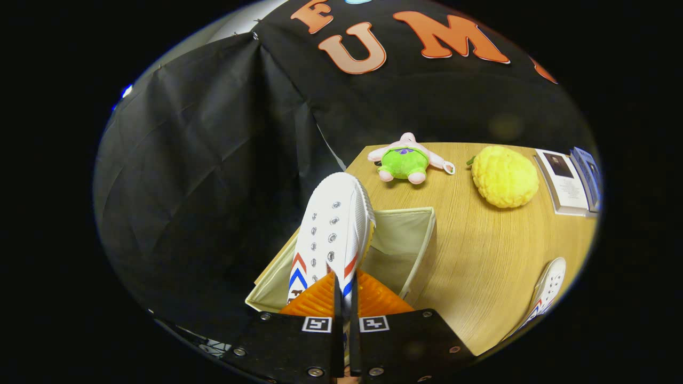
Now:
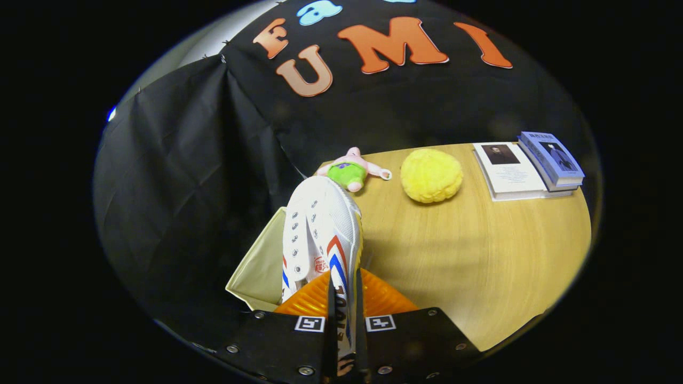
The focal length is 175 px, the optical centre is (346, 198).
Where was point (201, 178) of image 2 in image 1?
[222, 155]
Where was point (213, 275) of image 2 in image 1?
[227, 262]
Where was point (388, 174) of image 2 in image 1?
[451, 168]
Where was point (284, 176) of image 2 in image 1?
[317, 159]
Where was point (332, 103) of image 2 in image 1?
[382, 84]
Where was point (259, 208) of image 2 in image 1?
[287, 192]
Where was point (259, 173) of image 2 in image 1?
[290, 153]
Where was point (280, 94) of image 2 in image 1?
[321, 69]
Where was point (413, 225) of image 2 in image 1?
[486, 231]
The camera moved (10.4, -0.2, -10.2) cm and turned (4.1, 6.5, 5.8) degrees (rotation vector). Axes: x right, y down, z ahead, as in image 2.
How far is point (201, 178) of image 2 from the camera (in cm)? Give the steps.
In image 1: (222, 155)
Lens distortion: too large to triangulate
Depth ~ 66.6 cm
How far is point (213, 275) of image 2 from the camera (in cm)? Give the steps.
In image 1: (227, 262)
Lens distortion: too large to triangulate
Depth ~ 64.3 cm
